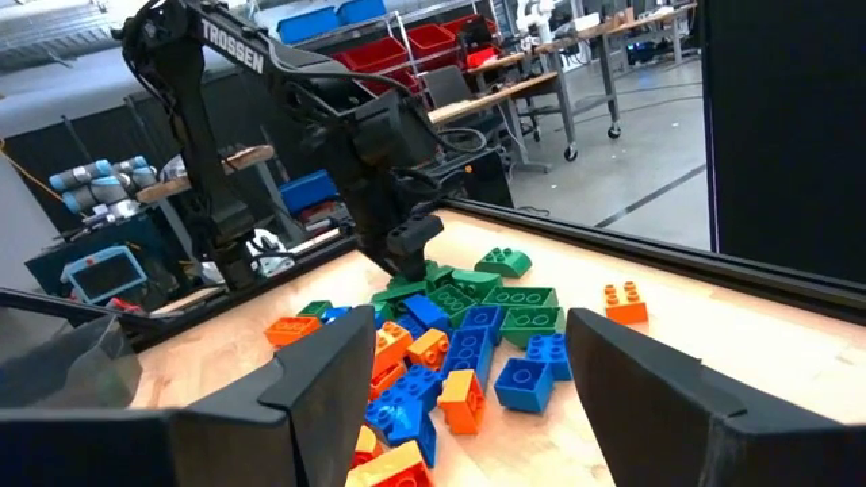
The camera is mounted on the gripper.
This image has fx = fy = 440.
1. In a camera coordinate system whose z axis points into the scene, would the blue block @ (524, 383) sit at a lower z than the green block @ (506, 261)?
yes
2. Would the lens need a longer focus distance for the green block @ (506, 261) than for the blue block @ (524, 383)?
yes
